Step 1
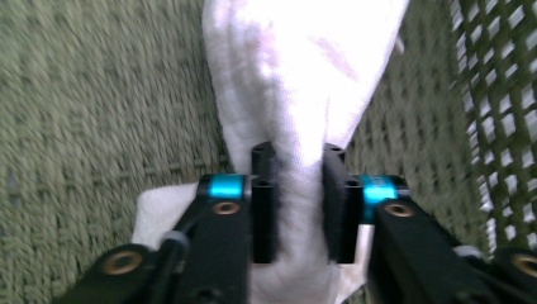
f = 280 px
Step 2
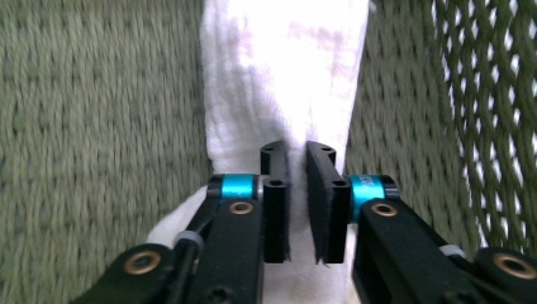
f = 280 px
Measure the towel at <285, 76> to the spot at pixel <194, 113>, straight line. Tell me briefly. About 5.7 cm apart.
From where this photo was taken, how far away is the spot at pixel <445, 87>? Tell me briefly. Estimated at 16.0 cm.
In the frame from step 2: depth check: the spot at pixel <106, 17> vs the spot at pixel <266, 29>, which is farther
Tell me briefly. It's the spot at pixel <106, 17>.
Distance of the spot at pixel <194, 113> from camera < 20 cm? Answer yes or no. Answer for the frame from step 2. Yes
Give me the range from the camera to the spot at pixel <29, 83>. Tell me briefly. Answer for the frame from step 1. Around 11.3 cm.
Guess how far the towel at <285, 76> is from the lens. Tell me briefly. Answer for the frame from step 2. Roughly 10.5 cm from the viewpoint.
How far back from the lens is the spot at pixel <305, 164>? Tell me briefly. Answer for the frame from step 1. Looks like 8.9 cm.
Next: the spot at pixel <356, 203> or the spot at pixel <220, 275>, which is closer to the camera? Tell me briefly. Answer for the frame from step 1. The spot at pixel <220, 275>, by the look of it.
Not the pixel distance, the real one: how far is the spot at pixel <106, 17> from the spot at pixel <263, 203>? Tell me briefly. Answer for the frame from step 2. Looks like 13.4 cm.
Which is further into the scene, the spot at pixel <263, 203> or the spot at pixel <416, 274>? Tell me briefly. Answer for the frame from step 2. The spot at pixel <263, 203> lies farther out.
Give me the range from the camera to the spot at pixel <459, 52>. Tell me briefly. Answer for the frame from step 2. 15.0 cm or so.
